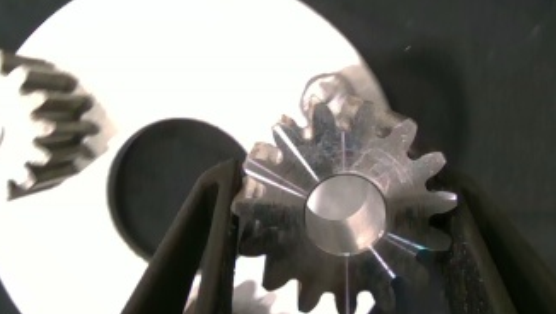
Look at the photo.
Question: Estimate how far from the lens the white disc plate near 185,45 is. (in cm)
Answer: about 16.9 cm

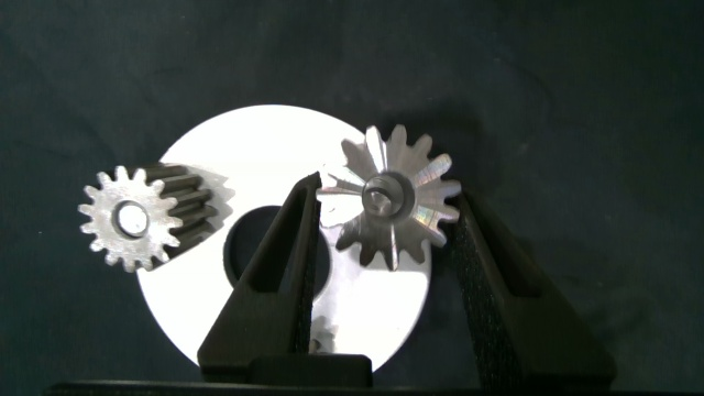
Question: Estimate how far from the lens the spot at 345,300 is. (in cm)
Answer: about 15.9 cm

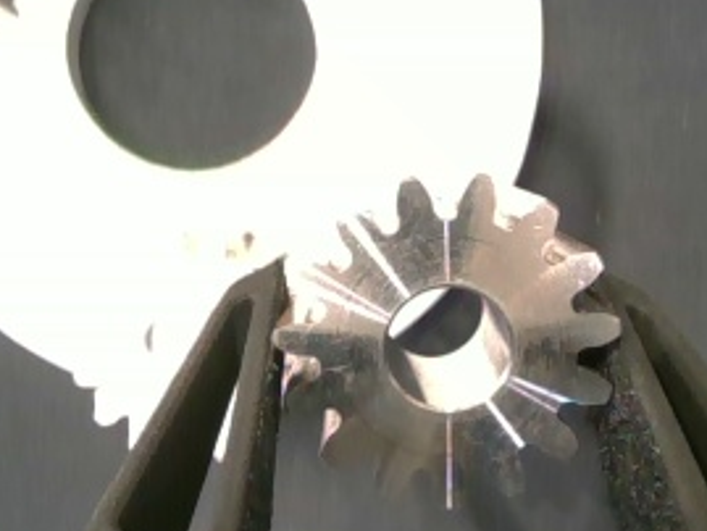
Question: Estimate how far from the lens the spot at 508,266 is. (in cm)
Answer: about 10.2 cm

